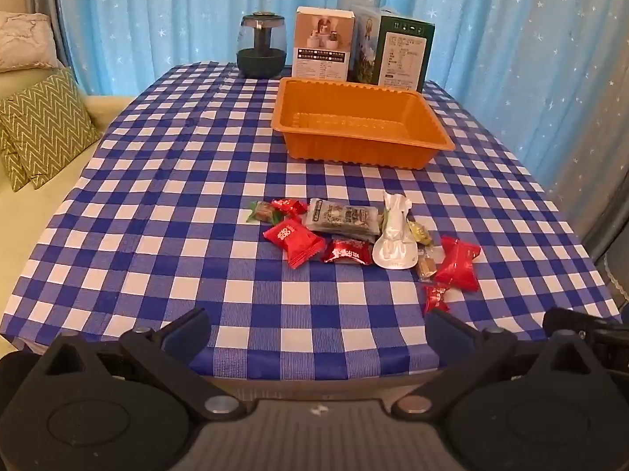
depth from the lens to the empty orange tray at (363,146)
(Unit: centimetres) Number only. 46.5
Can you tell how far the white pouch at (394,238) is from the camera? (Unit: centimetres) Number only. 36.5
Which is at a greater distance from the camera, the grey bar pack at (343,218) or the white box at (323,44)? white box
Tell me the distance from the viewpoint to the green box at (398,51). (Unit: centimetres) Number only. 61.8
